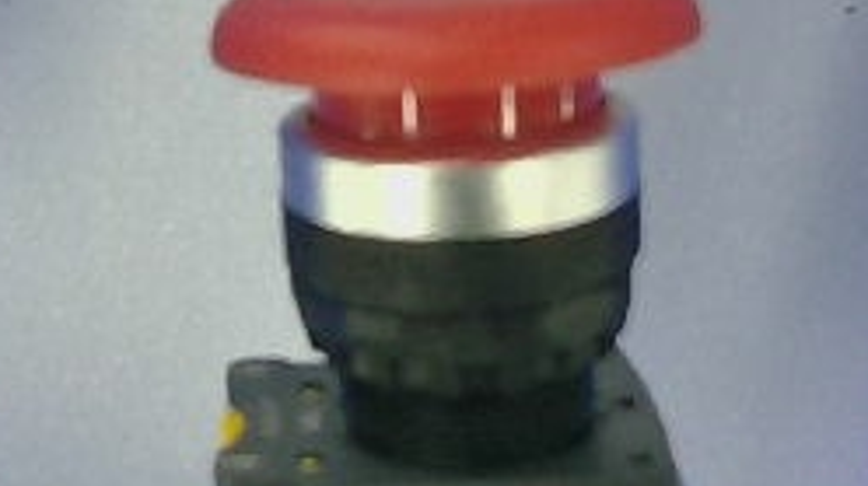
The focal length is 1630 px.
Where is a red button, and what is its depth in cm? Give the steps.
Location: (442, 47)
Edge pixels: (215, 52), (673, 52)
Span in pixels = 673 - 215 = 458 px
True span ≈ 3.6 cm
Distance = focal length × true span / span in pixels = 1630 × 3.6 / 458 = 12.8 cm
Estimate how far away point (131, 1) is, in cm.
24.6
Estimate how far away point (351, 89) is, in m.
0.12
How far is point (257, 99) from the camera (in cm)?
25.1
